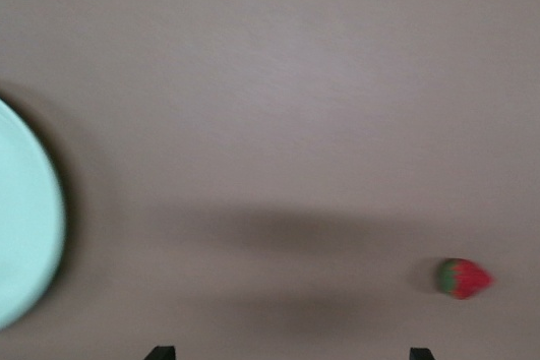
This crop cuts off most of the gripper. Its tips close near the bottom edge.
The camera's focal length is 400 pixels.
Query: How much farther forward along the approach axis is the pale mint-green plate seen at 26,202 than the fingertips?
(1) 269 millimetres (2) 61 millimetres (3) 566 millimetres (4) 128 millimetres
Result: 4
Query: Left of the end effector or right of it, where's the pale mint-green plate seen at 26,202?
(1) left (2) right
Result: 1
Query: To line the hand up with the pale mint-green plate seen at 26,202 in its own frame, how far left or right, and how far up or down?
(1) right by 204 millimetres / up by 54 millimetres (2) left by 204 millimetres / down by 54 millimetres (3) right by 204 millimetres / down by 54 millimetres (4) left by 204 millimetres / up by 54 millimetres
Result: 4
